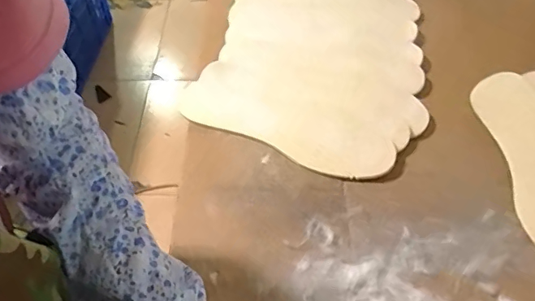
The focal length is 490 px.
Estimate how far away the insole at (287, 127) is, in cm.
60.9
